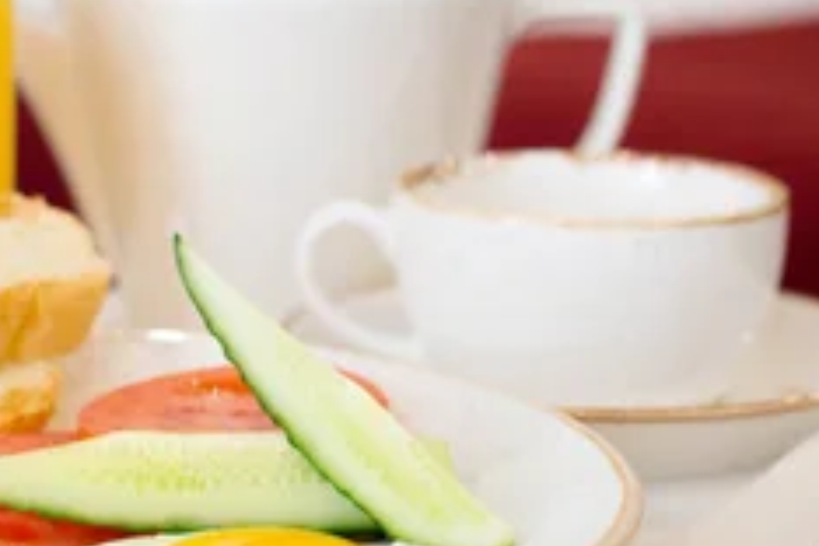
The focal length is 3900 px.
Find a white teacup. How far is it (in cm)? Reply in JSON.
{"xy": [572, 274], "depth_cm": 91.7}
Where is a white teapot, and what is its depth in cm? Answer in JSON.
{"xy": [278, 68], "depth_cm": 101.2}
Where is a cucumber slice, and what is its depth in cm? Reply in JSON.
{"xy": [159, 484], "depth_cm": 80.0}
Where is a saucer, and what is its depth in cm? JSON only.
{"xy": [750, 407], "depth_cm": 91.9}
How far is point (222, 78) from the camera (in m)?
1.01
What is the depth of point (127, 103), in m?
1.03
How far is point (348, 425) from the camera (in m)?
0.81
